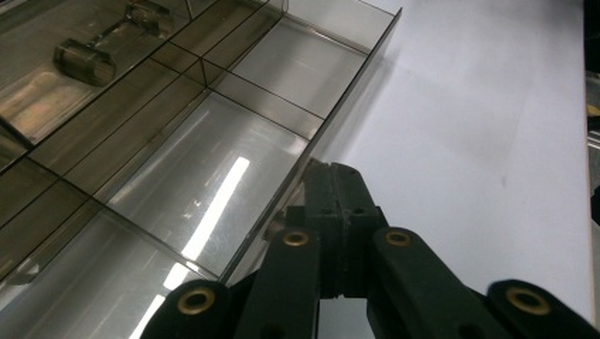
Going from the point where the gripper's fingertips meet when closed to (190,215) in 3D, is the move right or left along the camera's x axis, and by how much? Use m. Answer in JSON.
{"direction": "left", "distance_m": 0.052}

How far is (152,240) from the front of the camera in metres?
0.111

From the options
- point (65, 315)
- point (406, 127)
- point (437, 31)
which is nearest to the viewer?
point (65, 315)

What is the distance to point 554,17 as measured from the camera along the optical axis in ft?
0.727

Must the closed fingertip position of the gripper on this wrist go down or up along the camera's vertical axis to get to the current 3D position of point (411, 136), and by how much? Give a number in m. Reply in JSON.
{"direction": "up", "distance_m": 0.024}

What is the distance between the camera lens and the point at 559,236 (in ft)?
0.423

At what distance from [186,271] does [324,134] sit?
0.265 feet

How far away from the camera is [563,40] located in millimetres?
207

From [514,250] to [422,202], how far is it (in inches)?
1.58

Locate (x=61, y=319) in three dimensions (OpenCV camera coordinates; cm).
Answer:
(-7.5, 4.7, 9.6)

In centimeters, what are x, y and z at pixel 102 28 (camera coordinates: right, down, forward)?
(-5.7, -4.1, 8.8)

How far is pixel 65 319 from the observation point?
0.096 metres

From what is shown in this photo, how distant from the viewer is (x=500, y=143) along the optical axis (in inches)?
6.02

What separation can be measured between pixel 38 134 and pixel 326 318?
0.331ft

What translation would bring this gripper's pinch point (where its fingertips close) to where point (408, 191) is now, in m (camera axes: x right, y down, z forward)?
(0.037, 0.002, 0.020)

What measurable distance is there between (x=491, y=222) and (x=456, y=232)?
18 millimetres

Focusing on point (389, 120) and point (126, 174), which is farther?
point (389, 120)

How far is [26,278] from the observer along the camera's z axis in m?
0.100

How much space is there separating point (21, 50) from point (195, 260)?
77 millimetres

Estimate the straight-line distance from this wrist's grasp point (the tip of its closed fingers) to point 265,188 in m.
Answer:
0.028

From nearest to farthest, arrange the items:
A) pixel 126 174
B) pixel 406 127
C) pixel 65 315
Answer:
pixel 65 315, pixel 126 174, pixel 406 127

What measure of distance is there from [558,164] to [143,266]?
0.190 m

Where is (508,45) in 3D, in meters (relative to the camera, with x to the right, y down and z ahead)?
(0.136, -0.081, 0.198)

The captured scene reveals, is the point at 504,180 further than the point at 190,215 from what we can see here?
Yes

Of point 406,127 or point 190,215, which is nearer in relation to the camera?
point 190,215

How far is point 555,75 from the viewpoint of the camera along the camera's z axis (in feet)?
0.611

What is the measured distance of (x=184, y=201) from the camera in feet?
0.396
